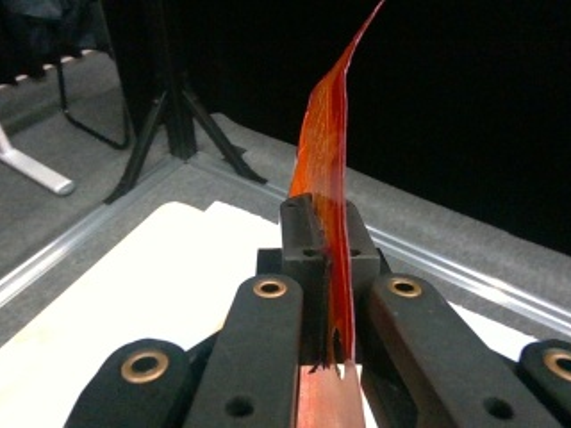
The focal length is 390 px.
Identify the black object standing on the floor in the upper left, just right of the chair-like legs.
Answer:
It is a black stand with splayed legs, like a tripod base.
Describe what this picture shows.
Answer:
A black gripper holds a thin, shiny, reddish-orange strip with a pointed tip above white sheets or boards on a grey floor, with a black backdrop and a black stand behind.
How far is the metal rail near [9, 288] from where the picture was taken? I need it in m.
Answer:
The metal rail near [9, 288] sits about 1.10 m away.
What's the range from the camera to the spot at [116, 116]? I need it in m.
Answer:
The camera is 1.78 m from the spot at [116, 116].
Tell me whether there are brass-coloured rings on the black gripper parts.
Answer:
Yes, the black gripper parts have brass-coloured rings.
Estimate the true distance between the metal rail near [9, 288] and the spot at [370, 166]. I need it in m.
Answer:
I'd say 1.21 m.
